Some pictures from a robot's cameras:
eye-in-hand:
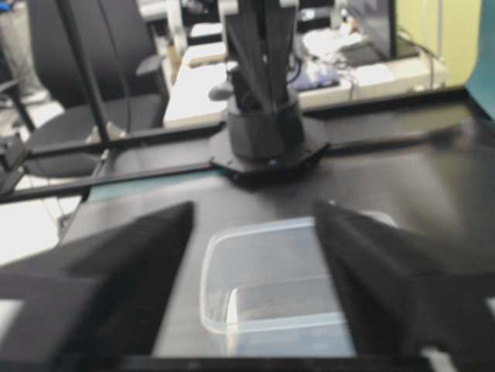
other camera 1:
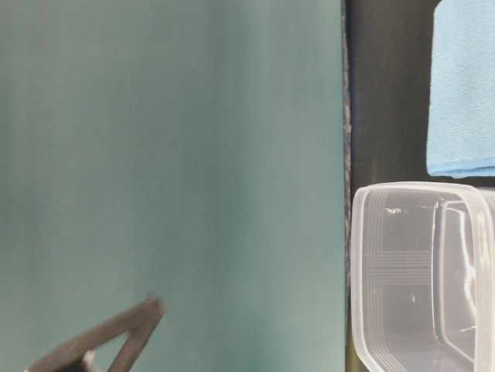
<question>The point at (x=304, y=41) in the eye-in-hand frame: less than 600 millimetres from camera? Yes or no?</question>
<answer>No.</answer>
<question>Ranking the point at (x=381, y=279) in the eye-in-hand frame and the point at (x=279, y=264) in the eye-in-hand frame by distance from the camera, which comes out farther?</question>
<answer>The point at (x=279, y=264) in the eye-in-hand frame.</answer>
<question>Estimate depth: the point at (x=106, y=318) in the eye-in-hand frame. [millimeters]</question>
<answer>90 millimetres.</answer>
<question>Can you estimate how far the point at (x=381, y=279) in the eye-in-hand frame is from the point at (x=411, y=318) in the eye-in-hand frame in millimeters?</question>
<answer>14 millimetres.</answer>
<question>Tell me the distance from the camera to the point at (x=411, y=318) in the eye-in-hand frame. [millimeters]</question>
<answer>82 millimetres.</answer>
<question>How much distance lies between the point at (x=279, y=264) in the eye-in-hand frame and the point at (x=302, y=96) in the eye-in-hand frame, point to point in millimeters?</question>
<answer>614 millimetres.</answer>
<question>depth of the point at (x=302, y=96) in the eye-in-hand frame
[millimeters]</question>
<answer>1089 millimetres.</answer>
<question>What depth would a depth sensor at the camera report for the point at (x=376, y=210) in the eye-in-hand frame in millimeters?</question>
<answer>633 millimetres.</answer>
